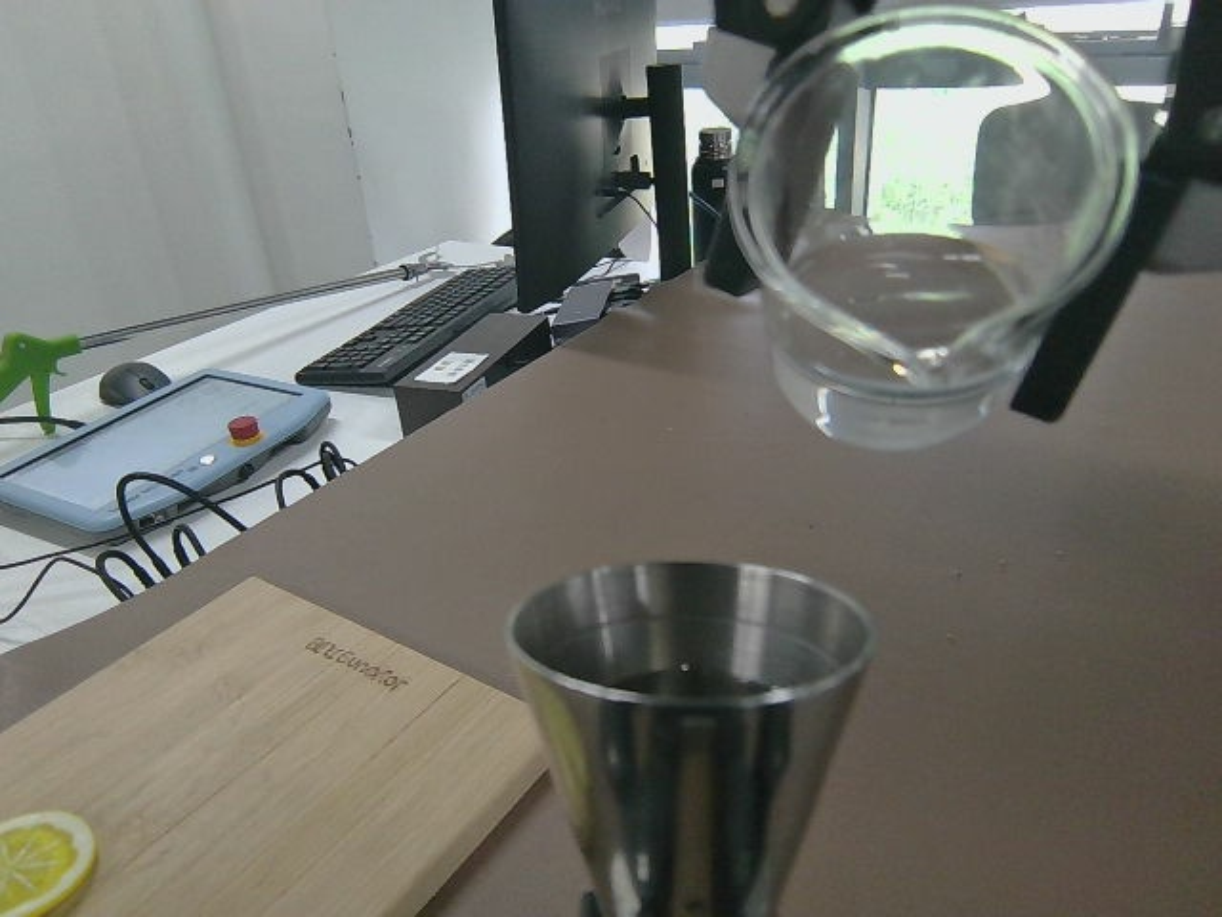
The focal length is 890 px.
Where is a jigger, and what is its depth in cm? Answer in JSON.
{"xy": [663, 705], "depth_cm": 17.6}
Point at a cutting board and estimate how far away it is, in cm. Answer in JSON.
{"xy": [273, 759], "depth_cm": 40.7}
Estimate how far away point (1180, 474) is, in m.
0.600
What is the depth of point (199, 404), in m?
1.011
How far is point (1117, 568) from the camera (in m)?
0.516
